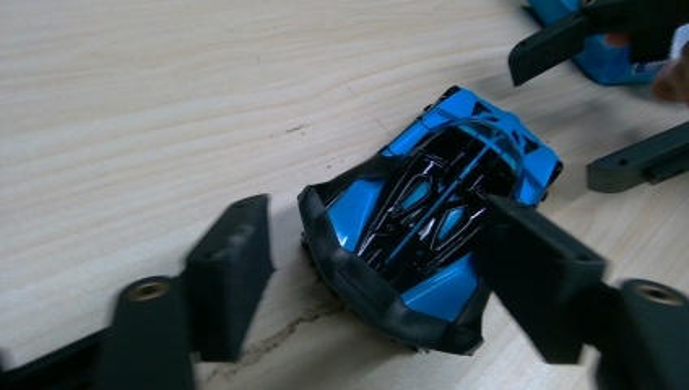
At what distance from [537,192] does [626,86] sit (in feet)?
0.69

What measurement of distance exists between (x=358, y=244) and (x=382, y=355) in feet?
0.14

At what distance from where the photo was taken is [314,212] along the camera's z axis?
10.6cm

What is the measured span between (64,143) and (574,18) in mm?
246

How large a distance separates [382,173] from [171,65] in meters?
0.12

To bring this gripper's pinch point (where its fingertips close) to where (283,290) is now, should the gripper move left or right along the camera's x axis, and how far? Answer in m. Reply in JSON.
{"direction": "left", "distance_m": 0.031}

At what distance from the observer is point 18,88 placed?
5.76 inches

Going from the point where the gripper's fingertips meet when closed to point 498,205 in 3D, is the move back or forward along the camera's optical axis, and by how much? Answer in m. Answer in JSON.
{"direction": "back", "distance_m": 0.025}

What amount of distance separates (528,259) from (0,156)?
0.18m

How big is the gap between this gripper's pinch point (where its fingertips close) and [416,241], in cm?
1.6

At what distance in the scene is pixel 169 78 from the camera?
0.555 ft

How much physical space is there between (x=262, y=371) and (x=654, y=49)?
23.7 cm

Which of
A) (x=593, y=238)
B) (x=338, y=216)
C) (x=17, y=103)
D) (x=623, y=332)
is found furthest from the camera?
(x=593, y=238)

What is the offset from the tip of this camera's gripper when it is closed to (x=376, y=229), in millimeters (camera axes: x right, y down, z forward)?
(1, 4, 1)

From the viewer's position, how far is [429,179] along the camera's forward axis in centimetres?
12.9

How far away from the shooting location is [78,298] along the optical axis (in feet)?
0.36

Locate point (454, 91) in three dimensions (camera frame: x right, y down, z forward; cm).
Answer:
(5.4, -5.1, 17.4)

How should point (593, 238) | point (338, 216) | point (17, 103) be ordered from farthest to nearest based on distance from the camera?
1. point (593, 238)
2. point (17, 103)
3. point (338, 216)

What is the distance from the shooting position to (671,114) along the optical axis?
27.1cm

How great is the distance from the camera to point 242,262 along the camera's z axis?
0.240ft

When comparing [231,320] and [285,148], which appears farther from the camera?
[285,148]

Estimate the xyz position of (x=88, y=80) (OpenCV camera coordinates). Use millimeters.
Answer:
(-115, -52, 157)

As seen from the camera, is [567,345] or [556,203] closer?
[567,345]

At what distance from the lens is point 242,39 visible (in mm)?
199

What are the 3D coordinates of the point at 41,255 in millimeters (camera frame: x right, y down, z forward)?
(-98, 20, 113)

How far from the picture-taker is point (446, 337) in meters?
0.10

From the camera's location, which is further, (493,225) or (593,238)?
(593,238)
